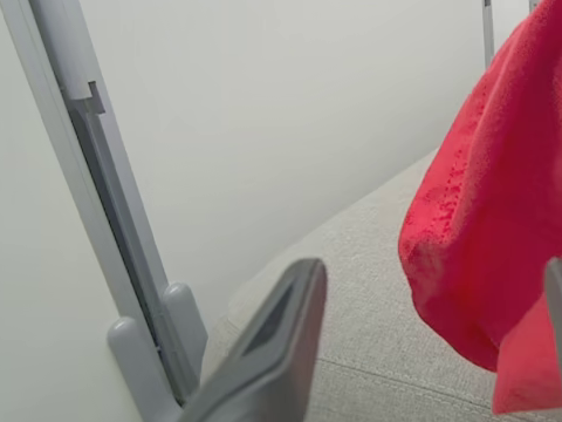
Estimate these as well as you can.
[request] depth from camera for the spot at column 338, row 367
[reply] 40.2 cm, roughly.
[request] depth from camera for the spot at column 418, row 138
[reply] 121.0 cm, roughly.
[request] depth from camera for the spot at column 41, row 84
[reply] 65.1 cm, roughly.
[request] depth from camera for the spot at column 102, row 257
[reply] 71.7 cm, roughly.
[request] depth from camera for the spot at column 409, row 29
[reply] 113.8 cm, roughly.
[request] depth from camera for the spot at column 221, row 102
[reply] 81.5 cm, roughly.
